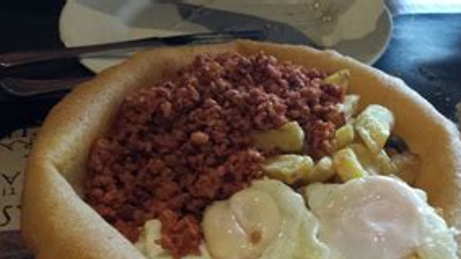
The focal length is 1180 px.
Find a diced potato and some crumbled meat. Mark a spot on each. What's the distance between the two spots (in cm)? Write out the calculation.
Diced potato: at (280, 137), depth ≈ 69.4 cm
Crumbled meat: at (202, 142), depth ≈ 67.5 cm
Offset across the image ≈ 4.5 cm
Depth offset = 69.4 − 67.5 = 1.9 cm
Distance = √(offset across the image² + depth offset²) = √(4.5² + 1.9²) = 4.9 cm
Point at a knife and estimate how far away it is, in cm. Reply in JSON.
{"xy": [121, 46], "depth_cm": 85.0}
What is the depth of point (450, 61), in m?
0.96
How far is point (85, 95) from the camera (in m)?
0.72
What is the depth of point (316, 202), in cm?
66.8
